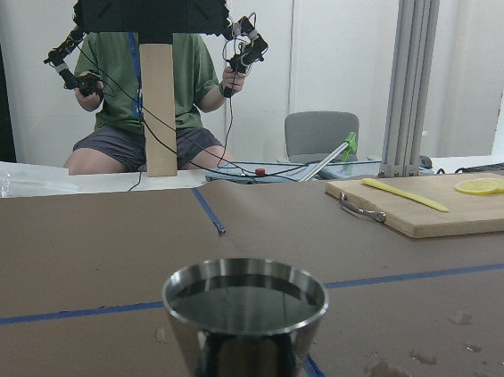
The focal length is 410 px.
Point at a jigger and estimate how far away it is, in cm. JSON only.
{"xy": [245, 315], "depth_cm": 14.5}
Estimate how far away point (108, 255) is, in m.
0.446
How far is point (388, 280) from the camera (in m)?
0.384
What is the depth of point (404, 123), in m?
0.747
